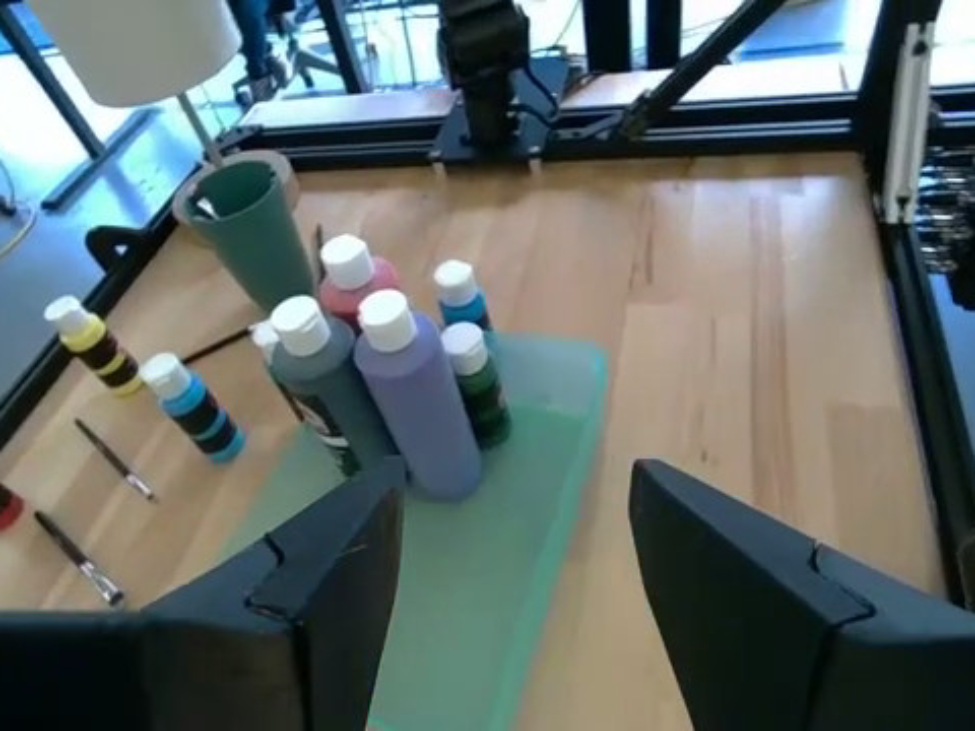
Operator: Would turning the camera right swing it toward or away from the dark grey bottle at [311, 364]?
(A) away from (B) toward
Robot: A
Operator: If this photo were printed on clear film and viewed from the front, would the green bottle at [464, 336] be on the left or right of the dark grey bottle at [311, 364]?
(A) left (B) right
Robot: B
